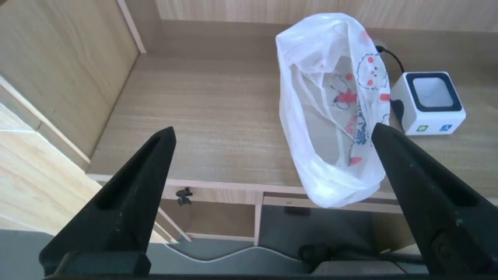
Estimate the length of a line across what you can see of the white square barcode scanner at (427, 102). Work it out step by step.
True size: about 12.1 cm
Opposite edges: (427, 73), (428, 135)
Size in the image = sqrt((428 - 427)^2 + (135 - 73)^2) = 62 px
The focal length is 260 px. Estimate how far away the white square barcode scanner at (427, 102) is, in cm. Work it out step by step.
Distance = focal length * true size / size in the image = 260 * 12.1 / 62 = 50.7 cm
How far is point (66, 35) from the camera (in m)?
0.40
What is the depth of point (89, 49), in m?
0.46
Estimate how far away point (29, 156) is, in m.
0.44
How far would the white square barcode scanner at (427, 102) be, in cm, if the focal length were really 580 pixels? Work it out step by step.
Distance = focal length * true size / size in the image = 580 * 12.1 / 62 = 113.2 cm
